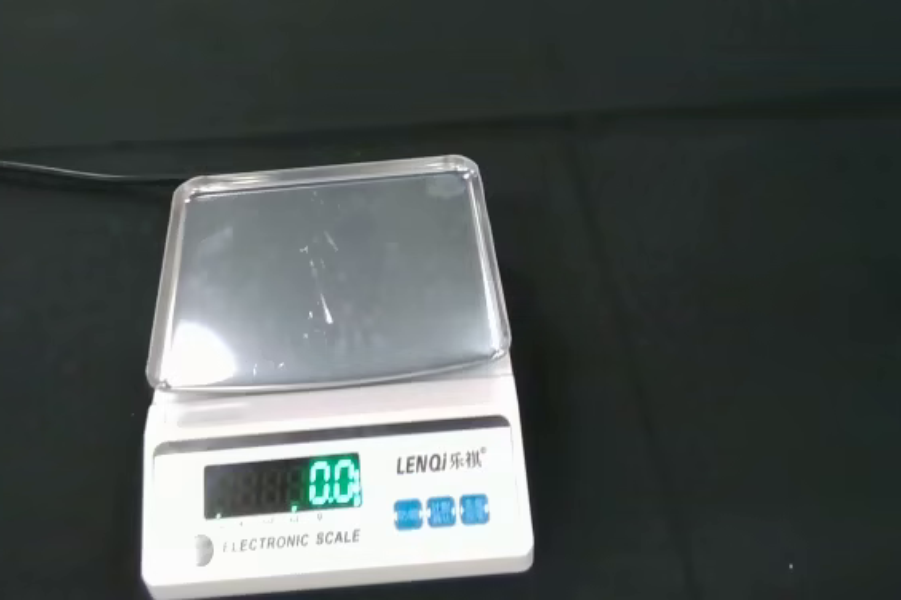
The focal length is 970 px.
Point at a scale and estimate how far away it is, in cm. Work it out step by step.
Position in the image: (335, 425)
Opposite edges: (156, 391), (509, 362)
Size in pixels = sqrt((509 - 156)**2 + (391 - 362)**2) = 354 px
Real size ~ 18.0 cm
Distance = focal length * real size / size in pixels = 970 * 18.0 / 354 = 49.3 cm
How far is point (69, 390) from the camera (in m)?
0.577
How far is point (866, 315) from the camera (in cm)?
59.7
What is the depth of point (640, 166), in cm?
69.8
